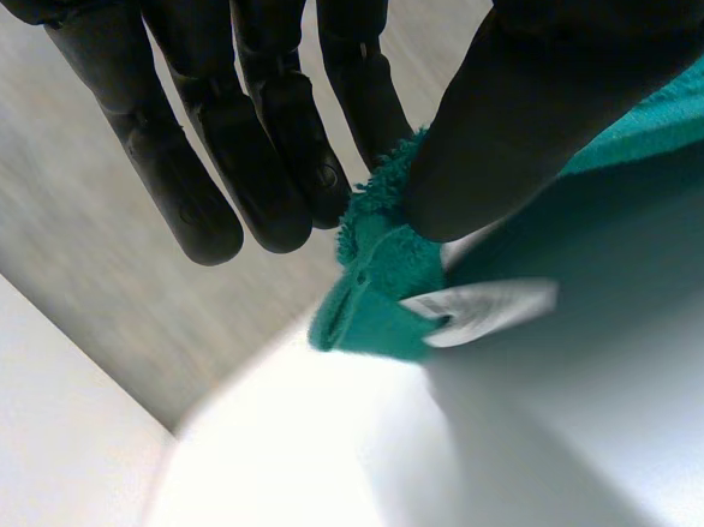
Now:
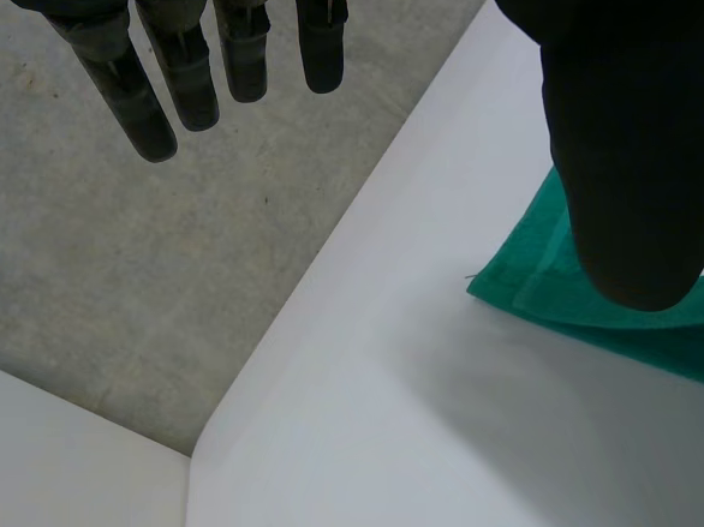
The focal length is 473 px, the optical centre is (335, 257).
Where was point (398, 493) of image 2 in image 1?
out of view
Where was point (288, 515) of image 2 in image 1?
out of view
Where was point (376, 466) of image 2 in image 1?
out of view
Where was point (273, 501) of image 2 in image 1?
out of view
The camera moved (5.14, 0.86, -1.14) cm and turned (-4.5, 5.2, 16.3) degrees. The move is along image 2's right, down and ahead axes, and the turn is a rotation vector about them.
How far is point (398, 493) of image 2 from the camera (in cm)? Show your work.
Match in image 1: out of view, so can't triangulate
Depth ≈ 24.9 cm
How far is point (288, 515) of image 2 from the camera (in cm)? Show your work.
Match in image 1: out of view, so can't triangulate
Depth ≈ 33.1 cm
